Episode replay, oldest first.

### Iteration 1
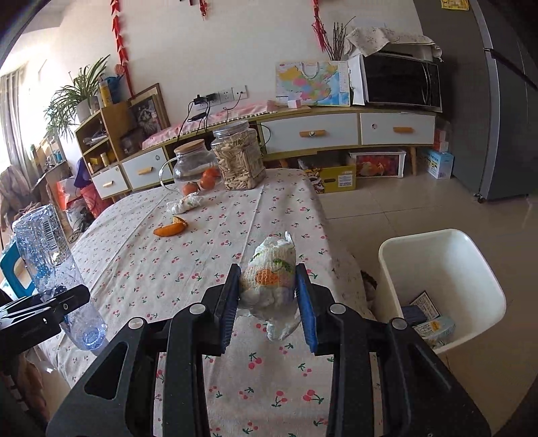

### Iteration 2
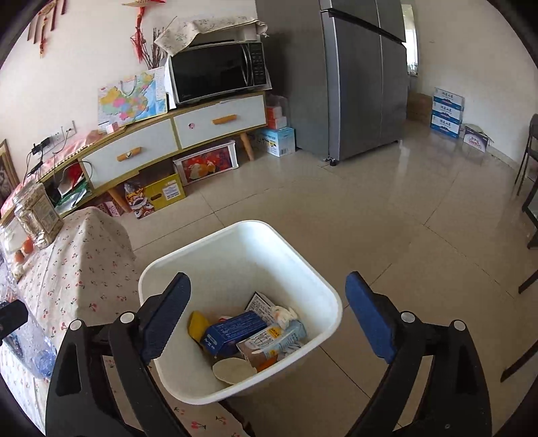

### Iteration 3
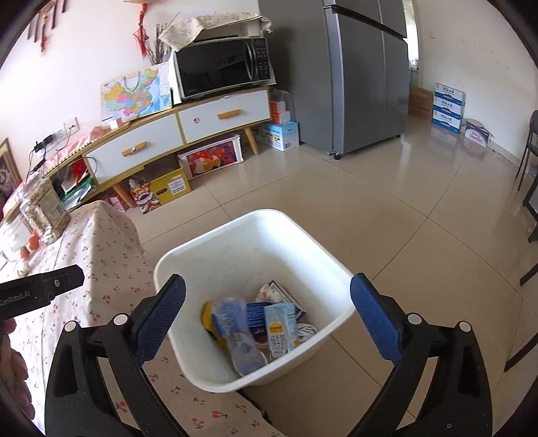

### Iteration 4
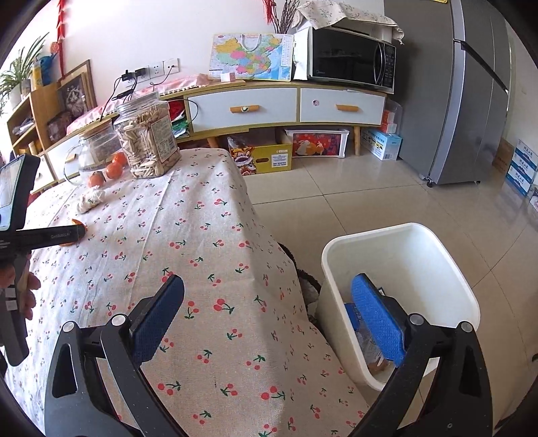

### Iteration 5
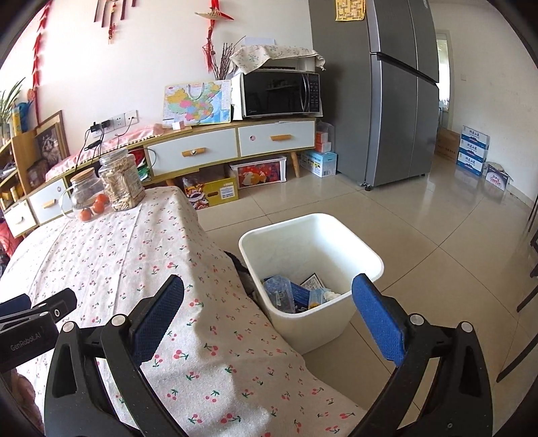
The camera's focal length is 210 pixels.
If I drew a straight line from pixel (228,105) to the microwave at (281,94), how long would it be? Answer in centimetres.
31.9 centimeters
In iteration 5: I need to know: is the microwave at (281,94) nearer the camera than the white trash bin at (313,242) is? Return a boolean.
False
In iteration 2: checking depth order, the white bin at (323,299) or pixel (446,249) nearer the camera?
The white bin at (323,299)
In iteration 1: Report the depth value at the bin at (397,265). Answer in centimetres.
34.4 centimeters
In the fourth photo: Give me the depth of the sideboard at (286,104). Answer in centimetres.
81.3 centimeters
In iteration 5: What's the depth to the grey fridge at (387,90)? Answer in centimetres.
79.9 centimeters
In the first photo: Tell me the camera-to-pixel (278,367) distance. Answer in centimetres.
16.0 centimeters
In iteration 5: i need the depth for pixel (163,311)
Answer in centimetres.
7.9 centimeters
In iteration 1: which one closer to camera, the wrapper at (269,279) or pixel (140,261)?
The wrapper at (269,279)
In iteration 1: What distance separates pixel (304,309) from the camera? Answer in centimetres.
8.7 centimeters
